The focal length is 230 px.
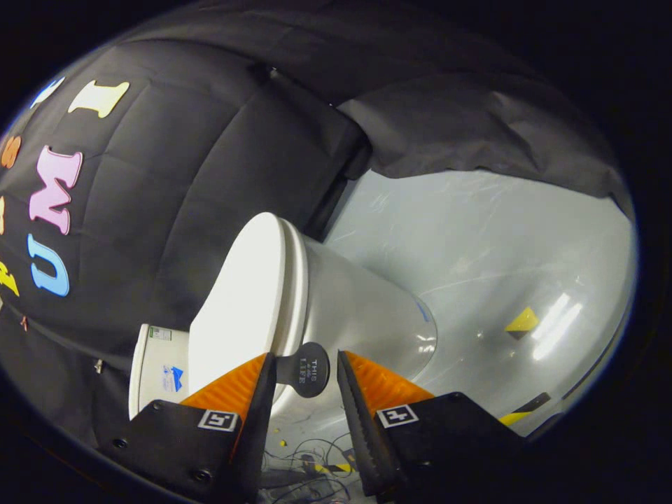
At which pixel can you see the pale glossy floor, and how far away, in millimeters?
[481, 232], 414 millimeters

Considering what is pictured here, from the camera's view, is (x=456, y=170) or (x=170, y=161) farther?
(x=170, y=161)

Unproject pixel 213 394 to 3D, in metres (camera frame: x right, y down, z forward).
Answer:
(-0.055, 0.079, 0.074)

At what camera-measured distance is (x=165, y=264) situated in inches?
29.21

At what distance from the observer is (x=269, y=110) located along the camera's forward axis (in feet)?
2.218

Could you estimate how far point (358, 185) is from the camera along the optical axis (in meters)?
0.835

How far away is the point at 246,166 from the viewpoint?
0.755m

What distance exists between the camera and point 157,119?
1.480 feet

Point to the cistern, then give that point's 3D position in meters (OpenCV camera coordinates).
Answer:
(156, 367), at (-0.446, 0.346, 0.357)

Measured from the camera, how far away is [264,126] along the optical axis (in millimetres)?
705

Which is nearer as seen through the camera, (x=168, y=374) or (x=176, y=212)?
(x=168, y=374)

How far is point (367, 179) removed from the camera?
0.811m

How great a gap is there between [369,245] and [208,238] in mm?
630

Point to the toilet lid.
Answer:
[244,295]

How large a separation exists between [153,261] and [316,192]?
2.636ft

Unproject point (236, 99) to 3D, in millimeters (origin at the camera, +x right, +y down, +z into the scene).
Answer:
(-337, -658, 582)

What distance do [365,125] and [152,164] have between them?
31.69 inches

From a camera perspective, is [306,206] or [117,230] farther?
[306,206]

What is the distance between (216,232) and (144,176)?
0.409m

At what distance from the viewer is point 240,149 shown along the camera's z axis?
0.705 meters
